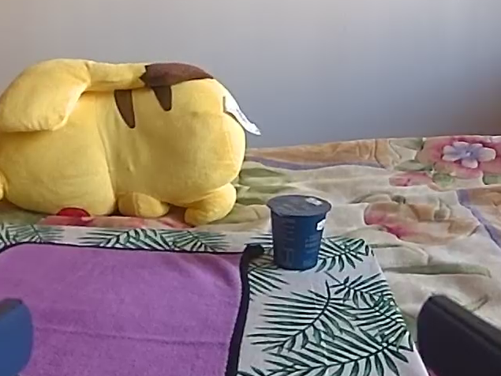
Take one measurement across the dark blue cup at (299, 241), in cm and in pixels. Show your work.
True span ≈ 8.1 cm
Edges: (299, 194), (299, 269)
Apparent span = 269 - 194 = 75 px
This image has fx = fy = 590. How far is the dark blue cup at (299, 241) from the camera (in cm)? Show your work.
Distance from the camera = focal length · true span / apparent span = 590 · 8.1 / 75 = 63.7 cm
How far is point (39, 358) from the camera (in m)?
0.434
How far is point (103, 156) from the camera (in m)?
0.813
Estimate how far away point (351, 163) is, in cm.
104.9
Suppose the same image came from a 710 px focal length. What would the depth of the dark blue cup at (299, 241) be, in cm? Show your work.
Distance from the camera = focal length · true span / apparent span = 710 · 8.1 / 75 = 76.7 cm
